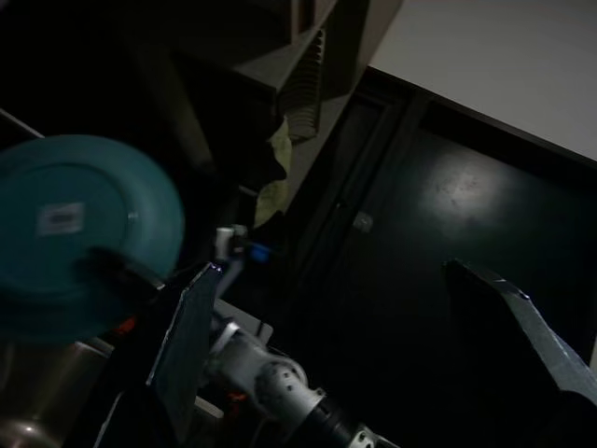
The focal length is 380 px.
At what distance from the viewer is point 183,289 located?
8.7 centimetres

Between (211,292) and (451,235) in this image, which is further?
(451,235)

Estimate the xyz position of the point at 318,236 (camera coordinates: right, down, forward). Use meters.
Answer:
(0.035, 0.043, 0.942)

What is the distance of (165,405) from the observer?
6.8 centimetres

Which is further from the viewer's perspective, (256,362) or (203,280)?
(256,362)

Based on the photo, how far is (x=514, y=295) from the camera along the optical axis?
0.271 ft

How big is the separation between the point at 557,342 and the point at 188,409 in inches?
2.97

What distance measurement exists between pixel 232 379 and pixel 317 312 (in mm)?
553

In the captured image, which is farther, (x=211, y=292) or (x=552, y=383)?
(x=211, y=292)

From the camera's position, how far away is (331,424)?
0.328 meters

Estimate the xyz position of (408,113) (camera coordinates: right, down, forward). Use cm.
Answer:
(27.8, -28.3, 102.1)

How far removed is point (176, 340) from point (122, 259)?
23.3cm

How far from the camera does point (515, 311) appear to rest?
0.255ft

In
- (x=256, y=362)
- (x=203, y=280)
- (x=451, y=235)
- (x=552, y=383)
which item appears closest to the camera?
(x=552, y=383)

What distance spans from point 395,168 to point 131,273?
809 mm

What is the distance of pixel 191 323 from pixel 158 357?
16mm

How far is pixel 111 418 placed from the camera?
6.2 cm

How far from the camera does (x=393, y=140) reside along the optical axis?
1005 millimetres

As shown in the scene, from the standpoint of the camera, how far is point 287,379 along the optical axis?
1.133ft

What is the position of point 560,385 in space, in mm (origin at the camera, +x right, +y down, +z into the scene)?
(44, 28, 65)

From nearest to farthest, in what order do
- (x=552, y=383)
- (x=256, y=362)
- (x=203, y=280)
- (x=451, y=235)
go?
1. (x=552, y=383)
2. (x=203, y=280)
3. (x=256, y=362)
4. (x=451, y=235)

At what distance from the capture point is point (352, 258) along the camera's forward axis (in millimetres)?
929
